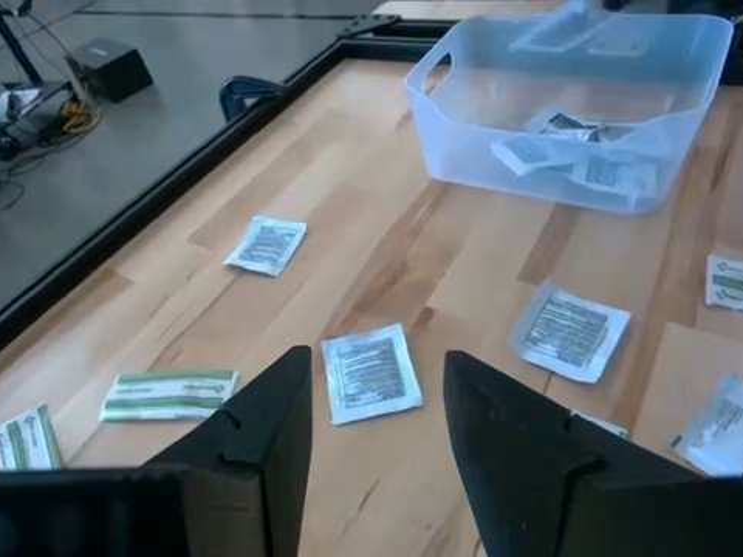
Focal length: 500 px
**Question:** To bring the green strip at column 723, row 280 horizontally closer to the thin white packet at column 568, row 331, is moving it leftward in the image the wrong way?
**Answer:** No.

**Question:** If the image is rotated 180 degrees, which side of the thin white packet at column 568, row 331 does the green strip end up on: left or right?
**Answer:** Left.

